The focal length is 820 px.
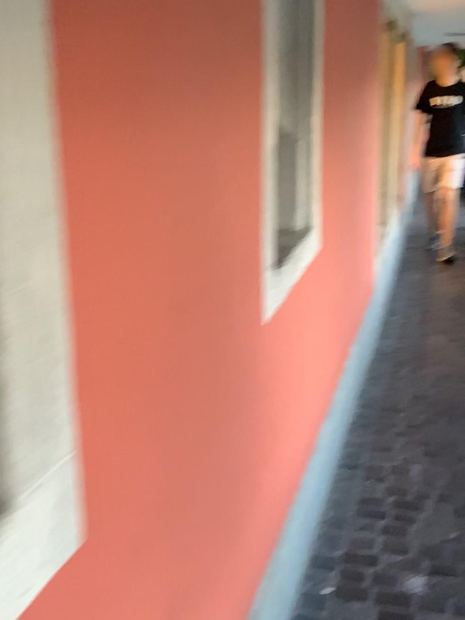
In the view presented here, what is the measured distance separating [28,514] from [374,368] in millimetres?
3582

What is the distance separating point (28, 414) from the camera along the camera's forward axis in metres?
0.82

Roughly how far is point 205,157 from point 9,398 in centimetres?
64

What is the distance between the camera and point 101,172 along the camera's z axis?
93cm

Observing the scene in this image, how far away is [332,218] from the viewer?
11.1 ft

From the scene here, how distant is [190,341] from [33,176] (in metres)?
0.54

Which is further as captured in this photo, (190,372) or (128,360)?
(190,372)

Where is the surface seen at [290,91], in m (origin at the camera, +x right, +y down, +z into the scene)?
(0.17, -0.64, 2.39)

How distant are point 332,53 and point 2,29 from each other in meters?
2.75

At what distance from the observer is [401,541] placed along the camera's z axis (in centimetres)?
260

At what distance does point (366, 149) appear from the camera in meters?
3.68

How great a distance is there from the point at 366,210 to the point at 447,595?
206 centimetres

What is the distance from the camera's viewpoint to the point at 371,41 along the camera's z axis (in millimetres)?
3546

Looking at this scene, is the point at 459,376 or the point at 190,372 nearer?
the point at 190,372

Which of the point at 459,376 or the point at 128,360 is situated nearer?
the point at 128,360

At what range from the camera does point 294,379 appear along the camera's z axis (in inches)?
90.3

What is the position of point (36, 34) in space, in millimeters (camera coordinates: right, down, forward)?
(-185, -260, 774)

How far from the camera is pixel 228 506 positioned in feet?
5.33

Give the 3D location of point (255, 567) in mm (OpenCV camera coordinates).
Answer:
(54, 601, 1896)

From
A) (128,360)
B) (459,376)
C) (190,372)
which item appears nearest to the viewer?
(128,360)

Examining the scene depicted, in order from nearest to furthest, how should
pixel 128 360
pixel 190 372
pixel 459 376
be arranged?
pixel 128 360 → pixel 190 372 → pixel 459 376

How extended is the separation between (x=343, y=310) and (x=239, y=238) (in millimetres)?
2032

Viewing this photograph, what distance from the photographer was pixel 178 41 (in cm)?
114
